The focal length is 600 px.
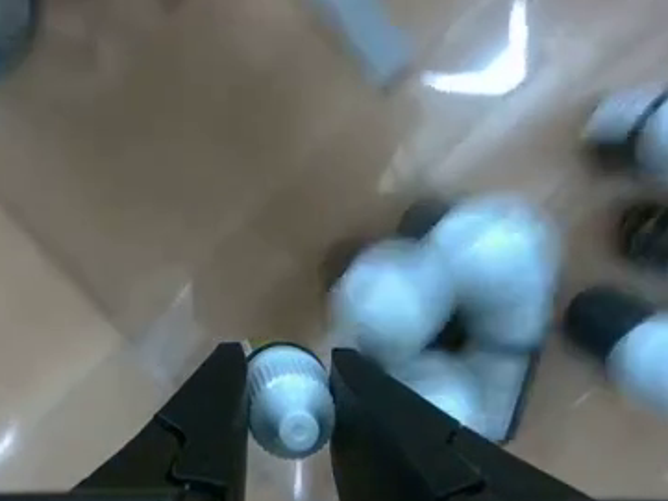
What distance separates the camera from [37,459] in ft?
0.497

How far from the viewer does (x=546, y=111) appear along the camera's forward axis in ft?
0.489

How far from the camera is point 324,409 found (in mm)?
90

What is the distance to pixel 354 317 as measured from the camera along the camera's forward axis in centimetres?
12.2

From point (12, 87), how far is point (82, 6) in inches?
1.01

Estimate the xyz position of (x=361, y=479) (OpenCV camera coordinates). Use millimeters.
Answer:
(4, 31, 82)

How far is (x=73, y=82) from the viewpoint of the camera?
13.7 centimetres

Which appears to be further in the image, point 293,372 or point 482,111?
point 482,111

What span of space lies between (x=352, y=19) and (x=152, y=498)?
5.02 inches

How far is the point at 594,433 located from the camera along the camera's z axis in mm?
165

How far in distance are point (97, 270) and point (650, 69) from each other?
0.139 metres

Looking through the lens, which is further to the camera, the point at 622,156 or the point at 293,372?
the point at 622,156

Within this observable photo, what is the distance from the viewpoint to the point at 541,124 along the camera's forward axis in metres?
0.149

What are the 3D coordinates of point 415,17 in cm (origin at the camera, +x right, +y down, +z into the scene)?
(1.8, -5.3, 14.3)

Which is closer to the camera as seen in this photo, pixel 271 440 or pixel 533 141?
pixel 271 440

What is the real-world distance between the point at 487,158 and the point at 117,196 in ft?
0.294

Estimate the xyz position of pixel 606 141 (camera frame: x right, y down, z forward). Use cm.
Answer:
(5.7, -2.3, 13.9)

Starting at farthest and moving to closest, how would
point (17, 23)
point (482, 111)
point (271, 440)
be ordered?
1. point (482, 111)
2. point (17, 23)
3. point (271, 440)

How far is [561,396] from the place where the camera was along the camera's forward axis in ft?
0.534

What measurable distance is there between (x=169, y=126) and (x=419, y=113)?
5.9cm

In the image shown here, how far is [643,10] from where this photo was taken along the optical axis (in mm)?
147

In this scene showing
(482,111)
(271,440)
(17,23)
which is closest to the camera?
(271,440)
